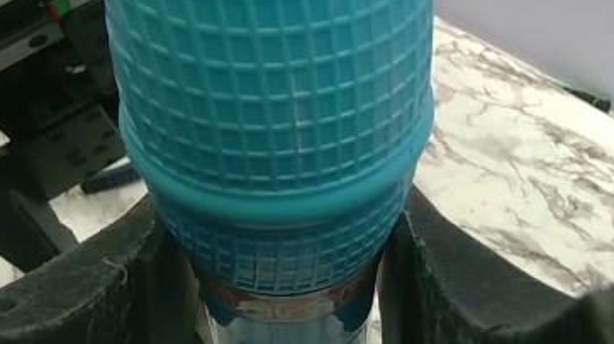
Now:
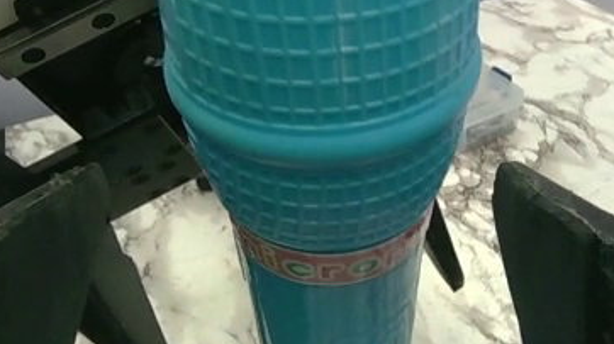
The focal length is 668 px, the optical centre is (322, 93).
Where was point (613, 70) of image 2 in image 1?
[458, 79]
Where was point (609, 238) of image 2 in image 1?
on the gripper
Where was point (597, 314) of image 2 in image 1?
on the gripper
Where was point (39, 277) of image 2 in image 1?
on the gripper
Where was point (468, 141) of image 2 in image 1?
hidden
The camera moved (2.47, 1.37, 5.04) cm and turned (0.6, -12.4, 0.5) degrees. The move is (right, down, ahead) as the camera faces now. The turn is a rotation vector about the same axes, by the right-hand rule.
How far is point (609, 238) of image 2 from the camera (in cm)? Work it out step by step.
In image 1: it moves with the camera, so can't triangulate
Estimated depth: about 9.6 cm
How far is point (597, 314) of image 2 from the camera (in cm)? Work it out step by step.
In image 1: it moves with the camera, so can't triangulate
Estimated depth: about 9.3 cm
